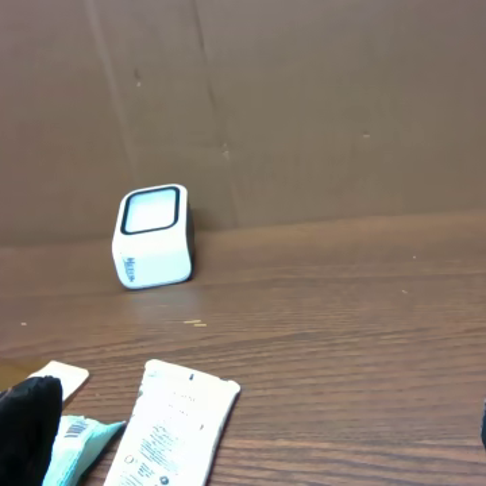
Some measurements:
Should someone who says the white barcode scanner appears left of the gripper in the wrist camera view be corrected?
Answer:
No
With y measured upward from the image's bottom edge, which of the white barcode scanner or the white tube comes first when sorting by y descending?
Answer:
The white barcode scanner
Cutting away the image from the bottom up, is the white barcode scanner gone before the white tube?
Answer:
No
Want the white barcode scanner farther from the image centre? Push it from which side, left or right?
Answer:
Right
